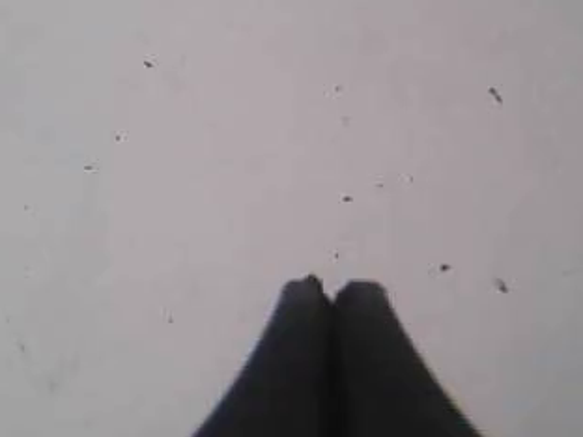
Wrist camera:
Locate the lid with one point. I can't spot any lid.
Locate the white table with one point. [193, 32]
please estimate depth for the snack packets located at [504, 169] I can't see the snack packets here.
